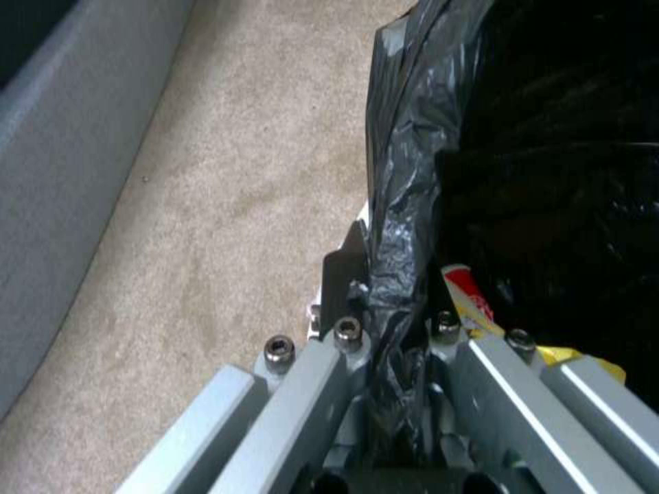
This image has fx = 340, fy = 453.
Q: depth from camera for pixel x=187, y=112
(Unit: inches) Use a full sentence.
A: The z-distance from the camera to pixel x=187, y=112 is 24.8 in.
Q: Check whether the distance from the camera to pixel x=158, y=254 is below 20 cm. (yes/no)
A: no
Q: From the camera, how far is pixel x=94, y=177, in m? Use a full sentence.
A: In this image, the depth of pixel x=94, y=177 is roughly 0.514 m.
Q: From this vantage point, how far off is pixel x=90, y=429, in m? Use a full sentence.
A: The range from the camera to pixel x=90, y=429 is 0.424 m.
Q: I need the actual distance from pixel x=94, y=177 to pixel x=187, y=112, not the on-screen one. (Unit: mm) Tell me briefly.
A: Straight-line distance, pixel x=94, y=177 to pixel x=187, y=112: 185 mm.
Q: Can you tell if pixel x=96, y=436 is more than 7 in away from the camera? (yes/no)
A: yes
